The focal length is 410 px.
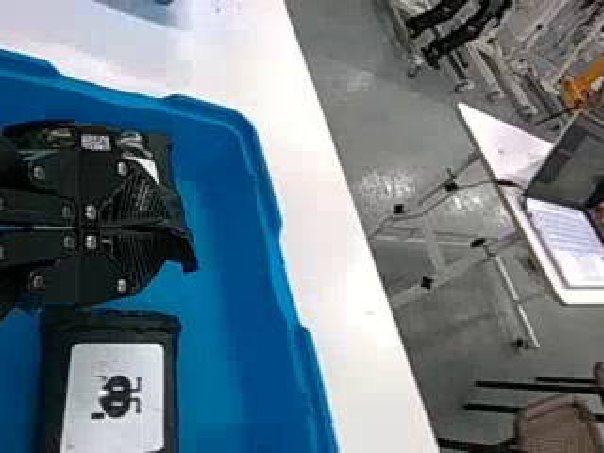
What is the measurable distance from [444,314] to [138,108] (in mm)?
1728

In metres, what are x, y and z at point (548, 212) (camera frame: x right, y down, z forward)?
(0.633, -0.036, 1.050)

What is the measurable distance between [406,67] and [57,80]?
3039 mm

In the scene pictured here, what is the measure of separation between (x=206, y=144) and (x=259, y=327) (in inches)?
6.74

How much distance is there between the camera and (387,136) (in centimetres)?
234.0

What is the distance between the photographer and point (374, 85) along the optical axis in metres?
2.555

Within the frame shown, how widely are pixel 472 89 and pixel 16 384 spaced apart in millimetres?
3849

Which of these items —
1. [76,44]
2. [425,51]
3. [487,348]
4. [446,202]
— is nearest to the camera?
[76,44]

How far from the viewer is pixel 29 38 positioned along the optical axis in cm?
37.9

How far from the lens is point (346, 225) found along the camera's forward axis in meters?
0.502

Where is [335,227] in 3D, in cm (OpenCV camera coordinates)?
(3.9, 0.1, 49.0)

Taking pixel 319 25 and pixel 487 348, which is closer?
pixel 487 348

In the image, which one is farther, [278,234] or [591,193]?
[591,193]

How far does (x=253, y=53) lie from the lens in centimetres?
56.9

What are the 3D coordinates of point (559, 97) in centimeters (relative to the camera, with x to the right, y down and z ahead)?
(327.9, -164.9, 518.0)

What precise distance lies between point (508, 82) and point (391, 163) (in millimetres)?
2584

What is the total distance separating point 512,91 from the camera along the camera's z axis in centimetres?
397.7

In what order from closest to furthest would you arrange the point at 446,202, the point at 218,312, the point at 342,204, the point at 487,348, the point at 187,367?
the point at 187,367, the point at 218,312, the point at 342,204, the point at 487,348, the point at 446,202

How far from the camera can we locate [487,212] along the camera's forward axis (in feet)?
8.593

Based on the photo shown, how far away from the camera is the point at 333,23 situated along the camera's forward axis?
2.670 metres

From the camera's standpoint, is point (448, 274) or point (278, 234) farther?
point (448, 274)

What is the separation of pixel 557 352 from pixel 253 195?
2.411 metres

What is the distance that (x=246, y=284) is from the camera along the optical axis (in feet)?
1.099
